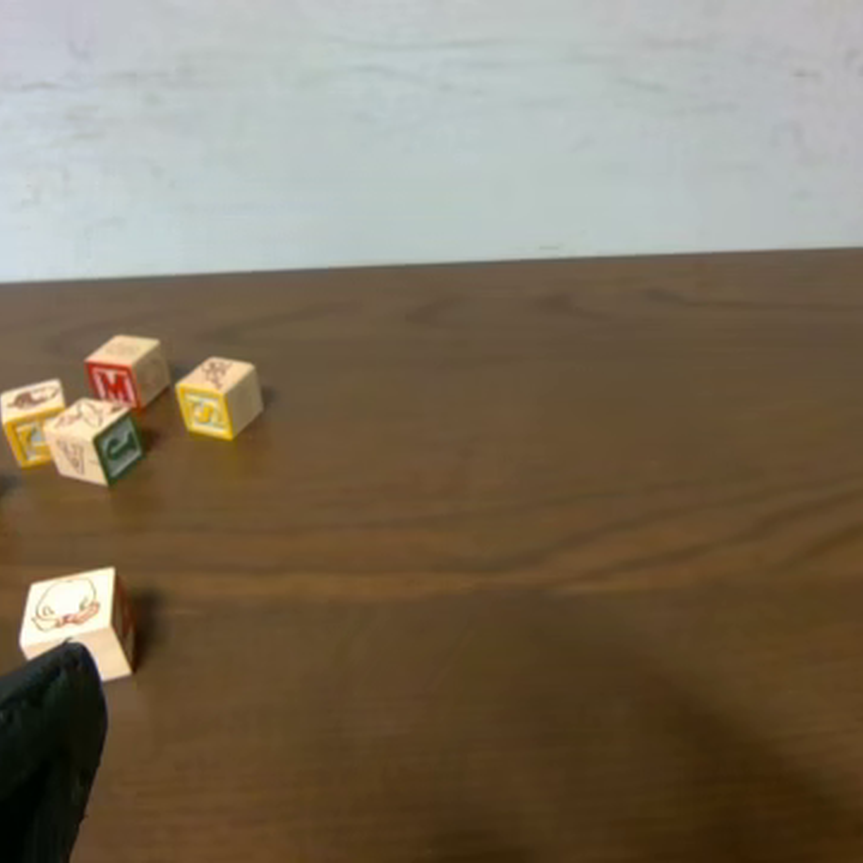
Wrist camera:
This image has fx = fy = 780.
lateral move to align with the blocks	18.2 centimetres to the left
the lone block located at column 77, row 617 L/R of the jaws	Left
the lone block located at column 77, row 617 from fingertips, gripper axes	14.1 centimetres to the left; 10.3 centimetres down; 14.8 centimetres forward
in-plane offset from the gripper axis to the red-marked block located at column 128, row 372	19.1 centimetres to the left; 7.7 centimetres down
